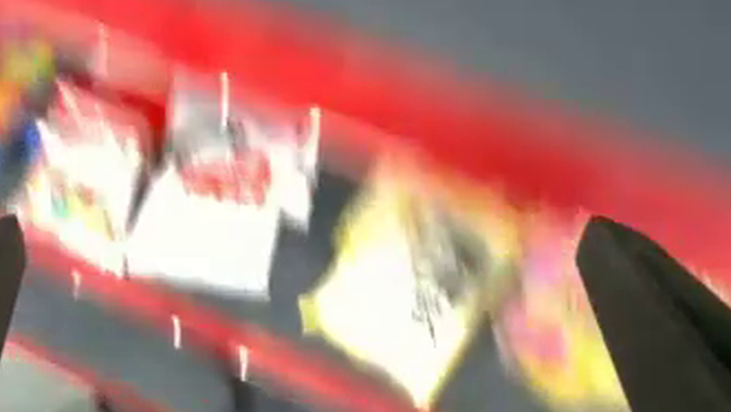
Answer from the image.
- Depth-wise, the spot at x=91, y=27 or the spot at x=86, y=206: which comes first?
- the spot at x=91, y=27
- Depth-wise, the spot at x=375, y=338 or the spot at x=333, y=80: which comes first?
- the spot at x=333, y=80
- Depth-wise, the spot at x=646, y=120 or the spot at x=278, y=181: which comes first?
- the spot at x=646, y=120
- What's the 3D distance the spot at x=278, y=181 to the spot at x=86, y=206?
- 19 centimeters
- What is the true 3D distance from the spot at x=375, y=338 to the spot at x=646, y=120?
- 41 centimeters
